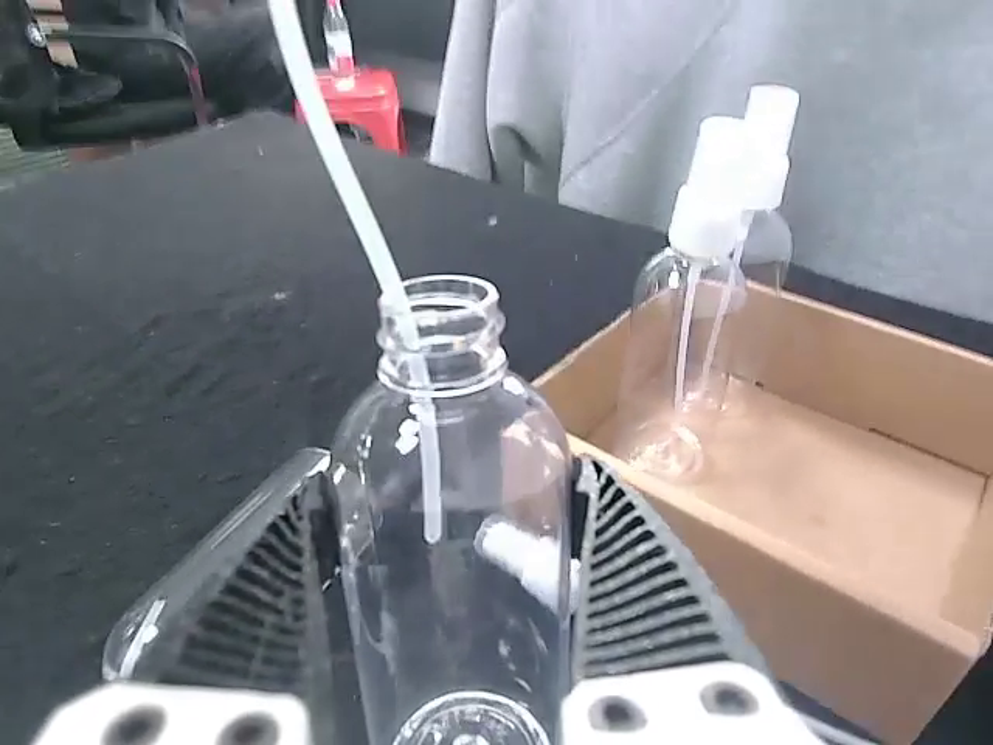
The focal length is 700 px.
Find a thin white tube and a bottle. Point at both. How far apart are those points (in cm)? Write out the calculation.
Thin white tube: pixel (429, 472), depth ≈ 11.1 cm
Bottle: pixel (460, 613), depth ≈ 11.9 cm
Difference across the image ≈ 2.5 cm
Depth difference = 11.9 - 11.1 = 0.8 cm
Total distance = sqrt(difference across the image^2 + depth difference^2) = sqrt(2.5^2 + 0.8^2) = 2.6 cm
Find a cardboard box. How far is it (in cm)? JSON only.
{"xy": [835, 519], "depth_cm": 28.7}
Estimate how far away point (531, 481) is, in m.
0.116
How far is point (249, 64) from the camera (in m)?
1.781
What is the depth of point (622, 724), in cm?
7.6
